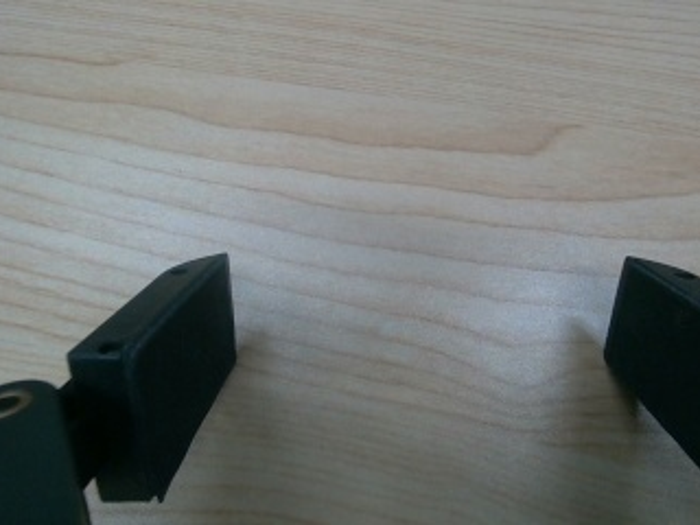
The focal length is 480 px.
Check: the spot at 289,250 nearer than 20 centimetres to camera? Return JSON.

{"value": true}

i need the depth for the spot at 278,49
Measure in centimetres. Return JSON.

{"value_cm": 14.8}

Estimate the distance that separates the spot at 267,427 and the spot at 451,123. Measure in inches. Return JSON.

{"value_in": 3.6}

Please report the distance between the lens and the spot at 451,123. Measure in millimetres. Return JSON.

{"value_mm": 131}

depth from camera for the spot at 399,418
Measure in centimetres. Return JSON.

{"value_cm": 9.6}

